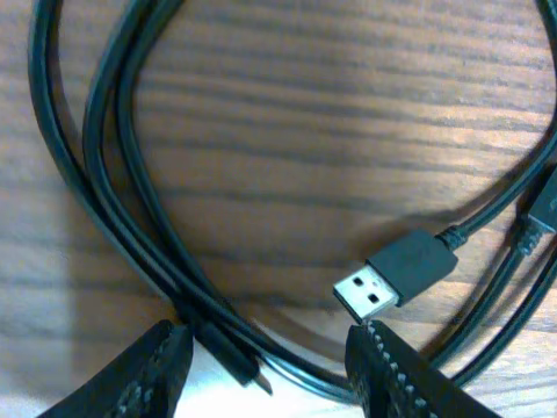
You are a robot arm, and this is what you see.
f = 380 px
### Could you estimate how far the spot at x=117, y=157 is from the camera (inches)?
It's 3.7 inches away.

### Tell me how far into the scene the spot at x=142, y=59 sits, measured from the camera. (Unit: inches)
Estimated at 3.7 inches.

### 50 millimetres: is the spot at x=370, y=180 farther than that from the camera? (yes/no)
Yes

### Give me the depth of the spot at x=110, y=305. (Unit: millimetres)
I'd say 96 millimetres.

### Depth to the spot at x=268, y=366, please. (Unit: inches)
Approximately 4.2 inches.

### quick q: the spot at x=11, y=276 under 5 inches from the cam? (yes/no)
Yes

